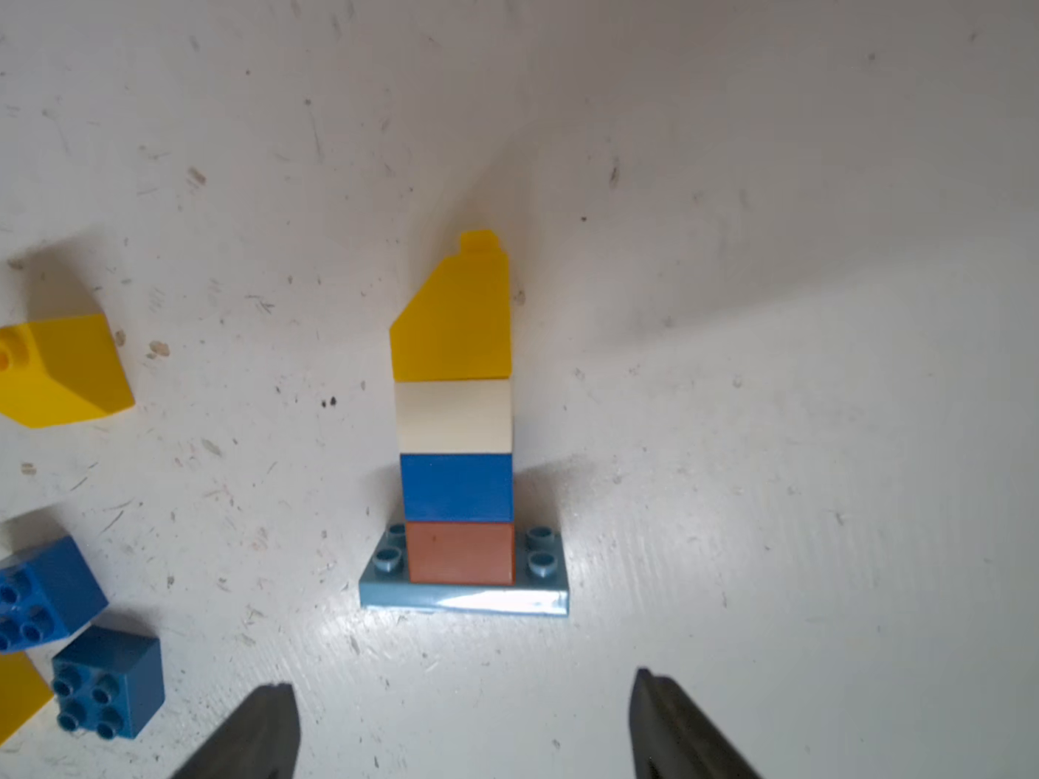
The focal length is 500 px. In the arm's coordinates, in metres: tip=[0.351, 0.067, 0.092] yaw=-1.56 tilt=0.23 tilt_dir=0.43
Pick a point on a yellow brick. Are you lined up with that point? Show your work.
Yellow brick: at (42, 370)
Spot straight below the gripper: (475, 561)
Gap right in the picture ≈ -0.129 m
Gap up in the picture ≈ 0.051 m
Picture right, in the arm's axes = (cos(yaw), sin(yaw)) = (cos(-1.56), sin(-1.56)) = (0.011, -1.000)
Picture up, in the arm's axes = (-sin(yaw), cos(yaw)) = (1.000, 0.011)
Move = gap right × picture right + gap up × picture up = -0.129 × (0.011, -1.000) + 0.051 × (1.000, 0.011) = (0.050, 0.130) m
Goal = tip + move = (0.351, 0.067) + (0.050, 0.130) = (0.401, 0.197) m
Distance to move = √(0.050² + 0.130²) = 0.139 m
Lined up (within 0.02 m)? 0.139 ≥ 0.02, so no
